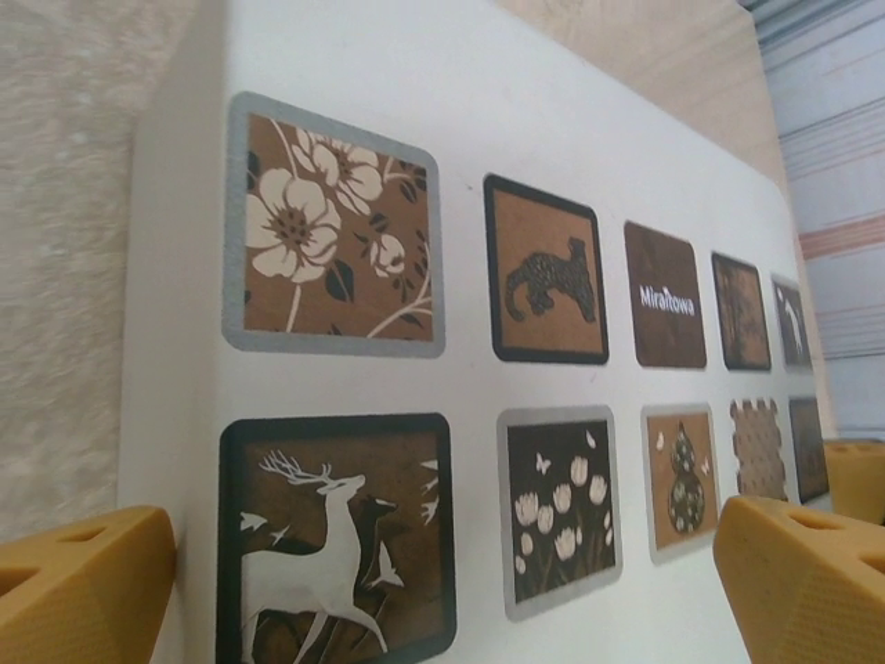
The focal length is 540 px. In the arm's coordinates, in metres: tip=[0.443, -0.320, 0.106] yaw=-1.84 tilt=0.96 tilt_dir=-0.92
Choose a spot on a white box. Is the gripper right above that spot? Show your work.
White box: pixel (457, 125)
Where the gripper would land: (441, 525)
Offset right in the picture ~ -0.001 m
Offset up in the picture ~ 0.078 m
Picture right, in the arm's axes = (cos(yaw), sin(yaw)) = (cos(-1.84), sin(-1.84)) = (-0.266, -0.964)
Picture up, in the arm's axes = (-sin(yaw), cos(yaw)) = (0.964, -0.266)
Move = offset right * picture right + offset up * picture up = -0.001 * (-0.266, -0.964) + 0.078 * (0.964, -0.266) = (0.075, -0.020) m
Goal = tip + move = (0.443, -0.320) + (0.075, -0.020) = (0.518, -0.340) m
Distance to move = sqrt(0.075**2 + (-0.020)**2) = 0.078 m
Lined up (within 0.02 m)? 0.078 >= 0.02, so no
